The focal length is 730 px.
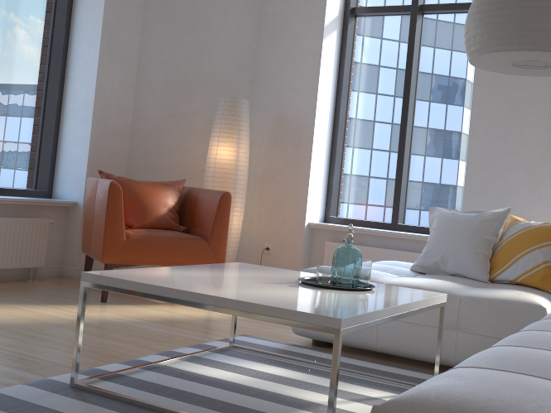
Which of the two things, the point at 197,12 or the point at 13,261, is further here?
the point at 197,12

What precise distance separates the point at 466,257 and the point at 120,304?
2209mm

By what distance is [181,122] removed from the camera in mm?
6248

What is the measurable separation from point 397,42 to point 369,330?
10.6 feet

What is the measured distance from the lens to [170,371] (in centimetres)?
319

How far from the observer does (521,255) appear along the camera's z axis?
4.00 m

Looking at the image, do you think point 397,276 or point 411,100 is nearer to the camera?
point 397,276

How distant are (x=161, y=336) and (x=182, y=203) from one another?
184 centimetres

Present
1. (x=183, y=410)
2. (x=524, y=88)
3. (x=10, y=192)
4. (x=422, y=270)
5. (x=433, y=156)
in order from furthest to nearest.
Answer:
(x=433, y=156)
(x=10, y=192)
(x=524, y=88)
(x=422, y=270)
(x=183, y=410)

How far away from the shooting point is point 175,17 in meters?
6.20

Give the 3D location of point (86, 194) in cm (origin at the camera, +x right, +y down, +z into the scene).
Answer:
(-136, -9, 536)

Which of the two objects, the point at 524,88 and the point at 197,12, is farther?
the point at 197,12

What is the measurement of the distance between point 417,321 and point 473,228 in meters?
0.85

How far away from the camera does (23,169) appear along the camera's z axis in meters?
5.83

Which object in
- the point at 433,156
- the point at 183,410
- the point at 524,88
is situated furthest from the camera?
the point at 433,156

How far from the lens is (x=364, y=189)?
6331mm

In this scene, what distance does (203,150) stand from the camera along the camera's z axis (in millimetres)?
6307

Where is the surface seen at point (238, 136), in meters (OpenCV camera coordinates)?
(-0.30, -0.56, 5.86)

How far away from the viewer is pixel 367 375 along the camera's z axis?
337 cm

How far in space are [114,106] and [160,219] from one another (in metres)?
1.26

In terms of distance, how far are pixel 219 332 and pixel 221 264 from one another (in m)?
0.77

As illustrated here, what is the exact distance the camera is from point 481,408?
1450 mm

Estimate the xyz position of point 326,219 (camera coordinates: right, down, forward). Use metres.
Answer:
(0.45, 0.11, 6.36)
